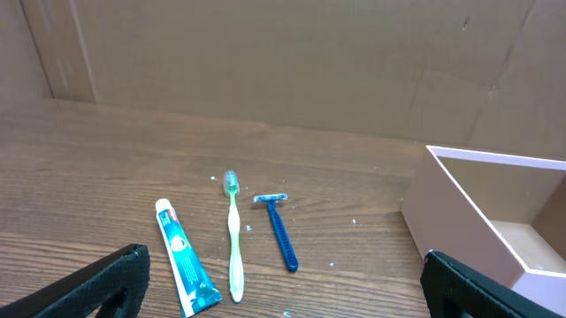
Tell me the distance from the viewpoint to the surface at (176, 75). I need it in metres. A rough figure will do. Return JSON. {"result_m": 0.58}
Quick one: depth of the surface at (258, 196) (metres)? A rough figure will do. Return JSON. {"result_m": 0.37}
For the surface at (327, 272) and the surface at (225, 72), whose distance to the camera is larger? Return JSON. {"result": "surface at (225, 72)"}
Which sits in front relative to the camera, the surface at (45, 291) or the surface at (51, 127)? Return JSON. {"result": "surface at (45, 291)"}
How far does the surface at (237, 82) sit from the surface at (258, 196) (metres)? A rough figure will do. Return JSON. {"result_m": 0.30}
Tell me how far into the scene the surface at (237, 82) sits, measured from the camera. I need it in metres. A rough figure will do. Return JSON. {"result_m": 0.58}
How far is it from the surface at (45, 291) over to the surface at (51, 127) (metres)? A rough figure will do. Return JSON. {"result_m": 0.58}
